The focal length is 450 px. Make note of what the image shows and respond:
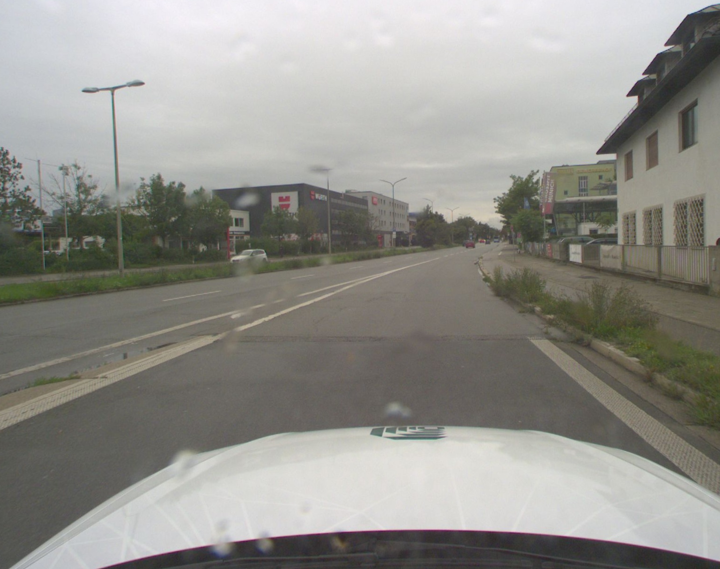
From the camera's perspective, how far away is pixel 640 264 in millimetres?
14547

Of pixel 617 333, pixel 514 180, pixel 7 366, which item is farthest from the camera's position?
pixel 514 180

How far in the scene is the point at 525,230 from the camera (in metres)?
43.5

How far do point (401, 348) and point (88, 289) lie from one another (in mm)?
14395

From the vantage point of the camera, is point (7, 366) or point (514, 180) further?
point (514, 180)

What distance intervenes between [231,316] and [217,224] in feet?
149

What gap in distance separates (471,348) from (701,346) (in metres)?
2.97

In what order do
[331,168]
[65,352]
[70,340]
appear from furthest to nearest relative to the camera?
[331,168]
[70,340]
[65,352]

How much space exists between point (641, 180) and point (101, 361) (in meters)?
21.8

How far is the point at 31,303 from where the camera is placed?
1493cm

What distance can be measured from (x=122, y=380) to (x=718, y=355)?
697 centimetres

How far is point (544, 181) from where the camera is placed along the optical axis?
43.9 meters

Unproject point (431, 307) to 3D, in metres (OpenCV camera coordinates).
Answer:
(1.92, 0.57, 11.81)

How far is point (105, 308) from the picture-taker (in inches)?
525

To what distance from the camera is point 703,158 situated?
41.8 feet

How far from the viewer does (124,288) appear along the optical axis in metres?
18.5

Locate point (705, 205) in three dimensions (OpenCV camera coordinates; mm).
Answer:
(10511, -2342, 12677)

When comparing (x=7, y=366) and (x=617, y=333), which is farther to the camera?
(x=7, y=366)

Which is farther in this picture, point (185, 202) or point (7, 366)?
point (185, 202)

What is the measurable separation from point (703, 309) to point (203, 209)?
49885 millimetres

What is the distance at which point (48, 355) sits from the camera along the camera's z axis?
7.73 m

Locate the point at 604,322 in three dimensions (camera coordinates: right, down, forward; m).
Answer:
(3.99, 0.60, 7.07)

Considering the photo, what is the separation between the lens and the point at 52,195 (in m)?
38.2
